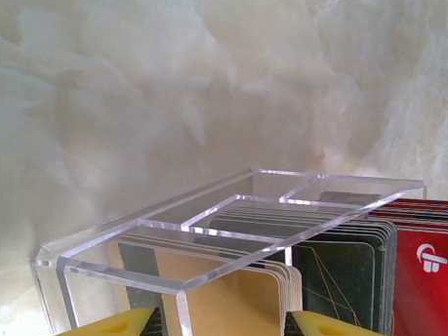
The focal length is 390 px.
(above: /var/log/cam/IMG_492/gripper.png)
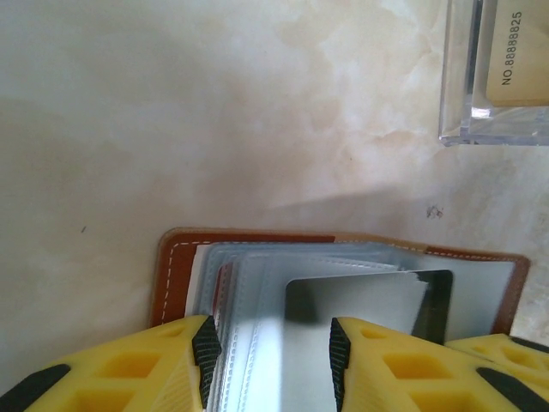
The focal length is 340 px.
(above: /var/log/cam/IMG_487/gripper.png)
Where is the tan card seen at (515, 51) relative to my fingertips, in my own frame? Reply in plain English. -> 8.5 cm to the right, 7.0 cm up and 6.0 cm forward to reach the tan card seen at (515, 51).
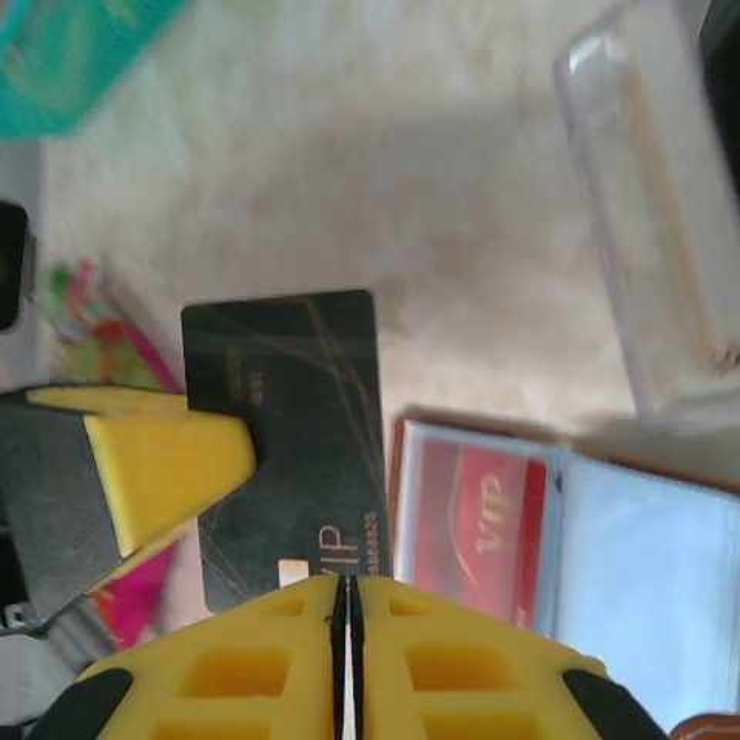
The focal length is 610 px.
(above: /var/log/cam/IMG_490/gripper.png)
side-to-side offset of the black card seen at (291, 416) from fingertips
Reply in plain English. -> For the black card seen at (291, 416): 1.4 cm to the left.
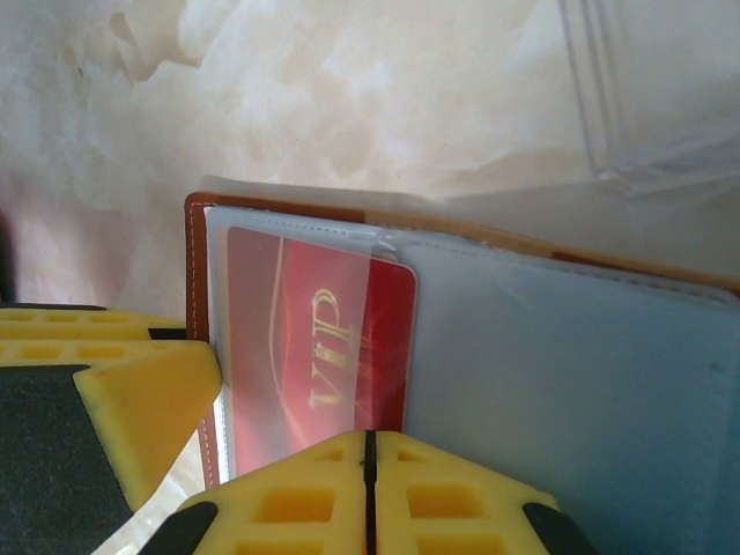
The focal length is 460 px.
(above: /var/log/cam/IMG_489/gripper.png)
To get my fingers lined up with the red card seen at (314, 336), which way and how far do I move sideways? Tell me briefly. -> 1.3 cm to the left, approximately.
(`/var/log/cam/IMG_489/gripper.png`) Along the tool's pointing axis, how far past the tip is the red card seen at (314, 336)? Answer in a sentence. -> It's 1.8 cm.
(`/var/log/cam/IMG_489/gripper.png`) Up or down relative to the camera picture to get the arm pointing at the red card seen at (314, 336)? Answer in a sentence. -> The gripper should go up.
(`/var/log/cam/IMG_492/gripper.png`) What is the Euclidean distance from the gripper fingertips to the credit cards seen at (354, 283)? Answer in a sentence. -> The credit cards seen at (354, 283) are 4.3 cm away.
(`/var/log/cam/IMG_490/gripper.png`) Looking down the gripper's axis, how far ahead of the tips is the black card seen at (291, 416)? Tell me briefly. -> About 6.6 cm, forward only.
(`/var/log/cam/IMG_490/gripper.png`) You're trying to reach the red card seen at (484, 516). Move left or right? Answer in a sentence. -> The answer is right.
